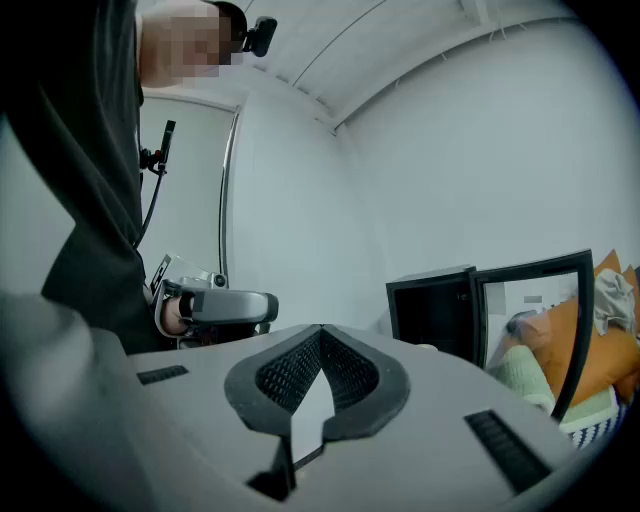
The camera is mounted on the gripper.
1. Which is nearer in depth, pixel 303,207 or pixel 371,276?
pixel 303,207
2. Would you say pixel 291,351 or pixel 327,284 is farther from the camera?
pixel 327,284
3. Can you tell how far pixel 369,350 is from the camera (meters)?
0.069
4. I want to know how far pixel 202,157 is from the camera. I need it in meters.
0.800
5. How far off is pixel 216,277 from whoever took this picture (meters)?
0.166
